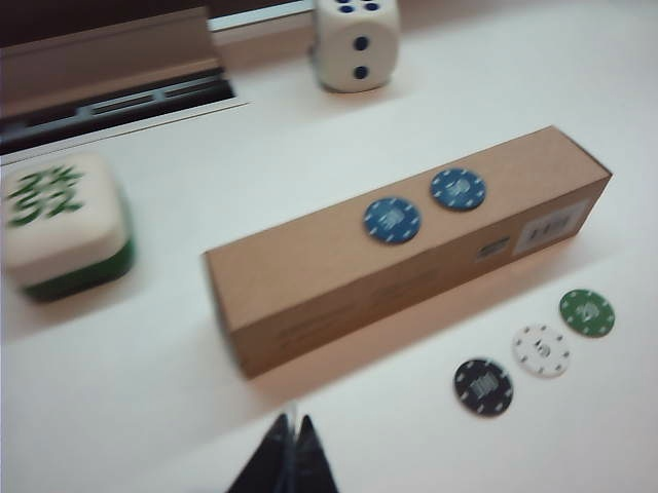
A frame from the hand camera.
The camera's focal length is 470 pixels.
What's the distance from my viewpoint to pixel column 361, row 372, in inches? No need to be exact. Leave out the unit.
13

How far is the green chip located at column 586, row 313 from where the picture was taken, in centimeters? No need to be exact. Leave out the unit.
35

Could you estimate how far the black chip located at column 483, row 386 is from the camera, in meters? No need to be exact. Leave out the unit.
0.32

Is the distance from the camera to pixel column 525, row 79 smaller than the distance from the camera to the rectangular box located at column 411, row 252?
no

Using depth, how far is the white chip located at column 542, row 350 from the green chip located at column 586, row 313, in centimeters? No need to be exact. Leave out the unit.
5

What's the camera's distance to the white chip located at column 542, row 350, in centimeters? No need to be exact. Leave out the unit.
33

